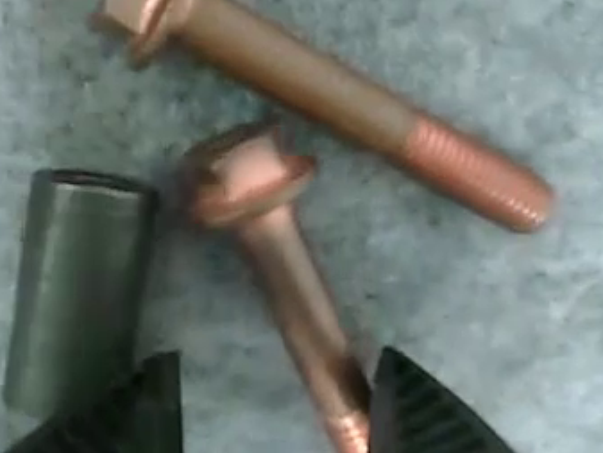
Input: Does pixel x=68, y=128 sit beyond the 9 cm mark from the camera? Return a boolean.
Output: true
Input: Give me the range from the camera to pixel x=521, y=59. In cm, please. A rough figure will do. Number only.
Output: 13
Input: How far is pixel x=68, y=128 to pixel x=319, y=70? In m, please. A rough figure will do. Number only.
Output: 0.04
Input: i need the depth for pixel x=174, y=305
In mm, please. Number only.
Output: 126
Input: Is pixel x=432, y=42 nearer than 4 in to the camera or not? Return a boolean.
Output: false
